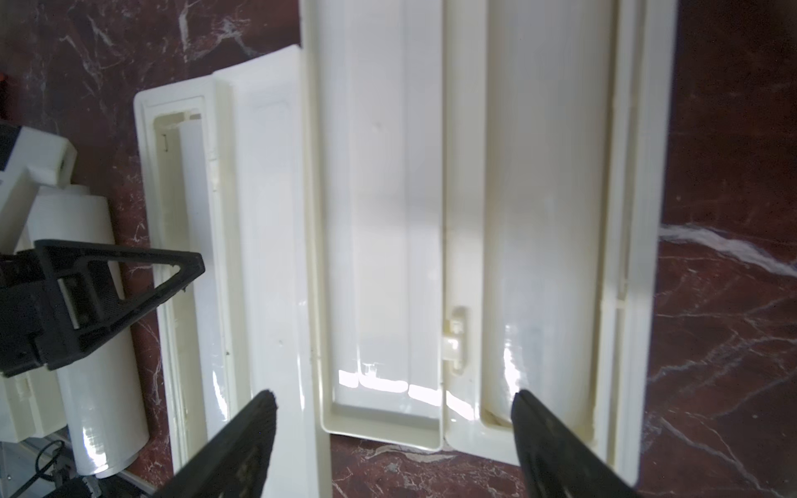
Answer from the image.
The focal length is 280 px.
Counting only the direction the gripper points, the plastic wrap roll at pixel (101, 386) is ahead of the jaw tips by 6.3 inches.
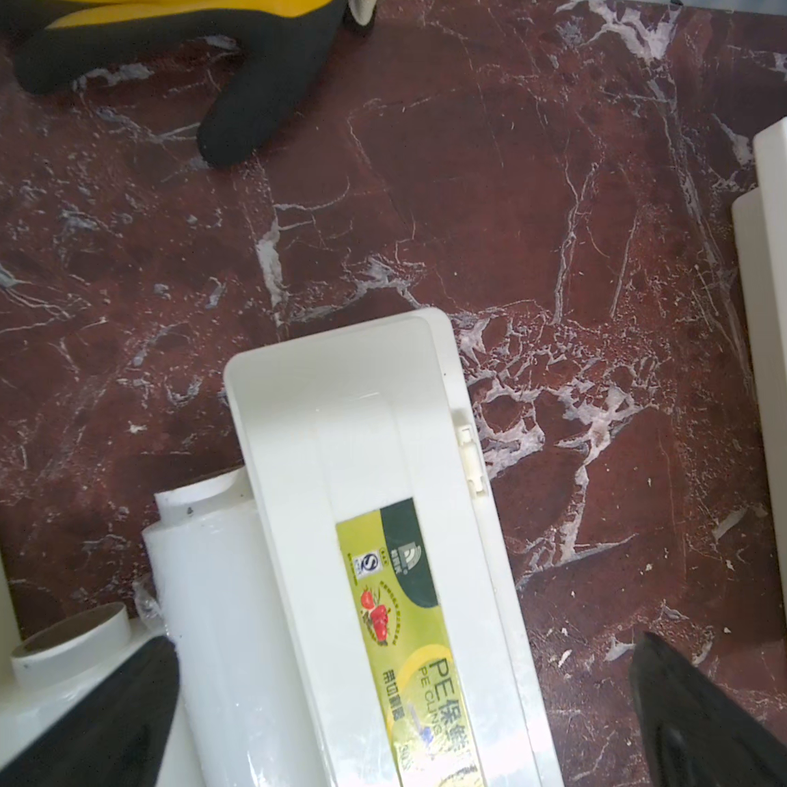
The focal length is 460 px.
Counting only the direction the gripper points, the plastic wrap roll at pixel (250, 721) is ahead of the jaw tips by 1.9 inches.
